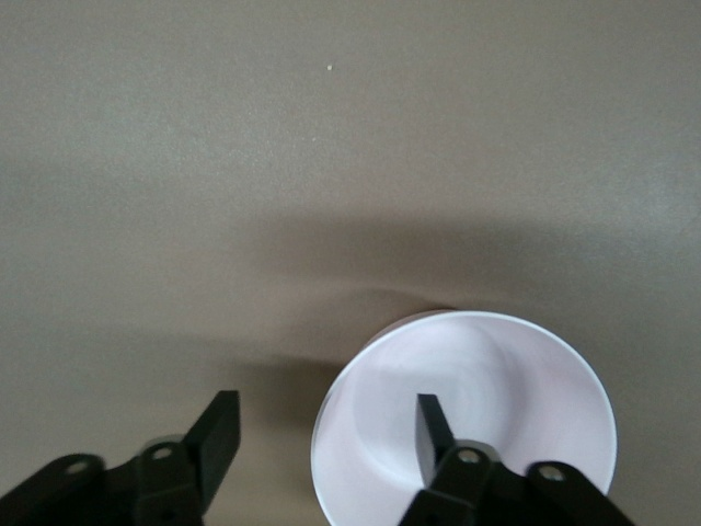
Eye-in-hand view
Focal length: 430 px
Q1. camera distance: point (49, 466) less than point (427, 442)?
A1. Yes

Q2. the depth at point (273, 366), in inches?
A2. Its depth is about 8.0 inches.

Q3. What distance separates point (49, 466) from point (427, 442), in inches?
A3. Around 4.0 inches, point to point.

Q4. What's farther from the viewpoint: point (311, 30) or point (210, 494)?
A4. I'd go with point (311, 30).

